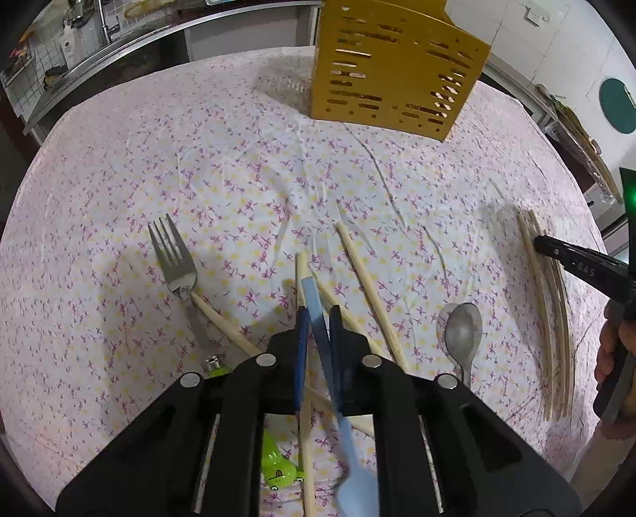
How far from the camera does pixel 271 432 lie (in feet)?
0.361

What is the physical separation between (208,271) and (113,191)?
0.429 feet

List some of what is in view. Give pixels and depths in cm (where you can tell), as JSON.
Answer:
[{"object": "yellow holder", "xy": [392, 76], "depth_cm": 16.8}, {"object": "blue utensil", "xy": [324, 338]}, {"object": "counter", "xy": [247, 167], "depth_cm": 17.8}]

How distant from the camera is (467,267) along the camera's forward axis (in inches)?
6.52

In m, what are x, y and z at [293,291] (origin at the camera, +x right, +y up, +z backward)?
(-0.014, -0.022, -0.145)

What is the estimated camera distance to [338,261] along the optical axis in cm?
15.6

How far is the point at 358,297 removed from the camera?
14.8 cm

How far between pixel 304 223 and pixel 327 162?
2.40 inches

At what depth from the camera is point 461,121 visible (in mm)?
260

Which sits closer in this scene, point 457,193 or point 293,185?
point 293,185

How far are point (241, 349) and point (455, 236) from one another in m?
0.175

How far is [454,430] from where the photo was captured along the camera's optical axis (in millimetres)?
42

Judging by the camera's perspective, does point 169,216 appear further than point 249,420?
Yes

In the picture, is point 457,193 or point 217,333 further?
point 457,193

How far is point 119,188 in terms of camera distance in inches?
6.22

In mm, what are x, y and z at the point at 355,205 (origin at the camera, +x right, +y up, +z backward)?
(28, 35, -175)

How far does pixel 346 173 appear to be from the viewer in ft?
0.614

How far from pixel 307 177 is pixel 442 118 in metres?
0.163
